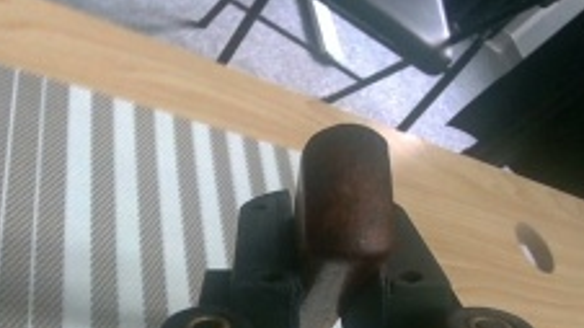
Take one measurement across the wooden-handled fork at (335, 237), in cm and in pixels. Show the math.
Physical span: about 1.4 cm
Edge pixels: (298, 237), (391, 237)
Span in pixels = 391 - 298 = 93 px
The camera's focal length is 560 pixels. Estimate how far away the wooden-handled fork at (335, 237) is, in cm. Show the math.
Distance = focal length * physical span / span in pixels = 560 * 1.4 / 93 = 8.4 cm
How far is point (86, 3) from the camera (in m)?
1.257
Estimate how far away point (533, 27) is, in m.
2.858
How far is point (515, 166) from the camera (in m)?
1.603
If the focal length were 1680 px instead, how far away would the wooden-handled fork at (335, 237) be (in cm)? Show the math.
Distance = focal length * physical span / span in pixels = 1680 * 1.4 / 93 = 25.3 cm
